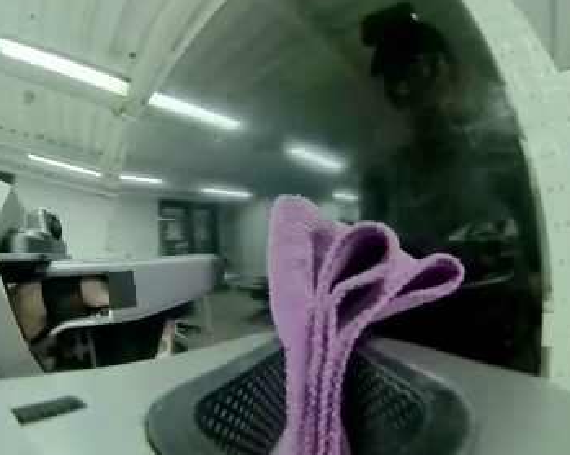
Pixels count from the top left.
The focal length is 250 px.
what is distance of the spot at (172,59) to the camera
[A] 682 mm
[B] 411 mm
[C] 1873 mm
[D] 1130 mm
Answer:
[C] 1873 mm
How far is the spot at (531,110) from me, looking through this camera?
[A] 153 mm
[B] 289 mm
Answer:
[B] 289 mm
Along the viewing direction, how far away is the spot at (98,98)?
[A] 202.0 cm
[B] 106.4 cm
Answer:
[A] 202.0 cm
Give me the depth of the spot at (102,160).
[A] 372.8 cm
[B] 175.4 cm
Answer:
[A] 372.8 cm
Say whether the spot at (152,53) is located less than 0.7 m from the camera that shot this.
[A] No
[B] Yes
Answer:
[A] No
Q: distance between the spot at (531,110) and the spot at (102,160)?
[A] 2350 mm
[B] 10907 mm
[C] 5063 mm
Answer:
[C] 5063 mm
